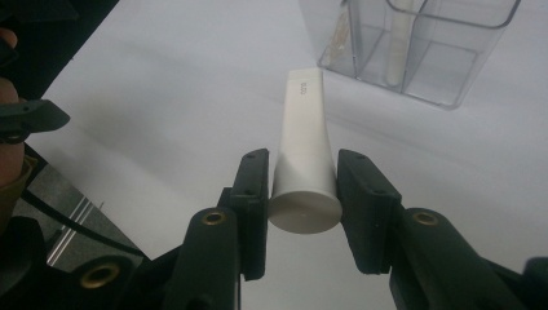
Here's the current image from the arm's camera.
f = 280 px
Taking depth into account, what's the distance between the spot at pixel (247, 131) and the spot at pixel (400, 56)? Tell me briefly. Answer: Straight line: 0.141 metres.
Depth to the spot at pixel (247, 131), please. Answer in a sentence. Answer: Its depth is about 0.266 metres.
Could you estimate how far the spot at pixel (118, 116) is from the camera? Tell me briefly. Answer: 0.324 metres or so.
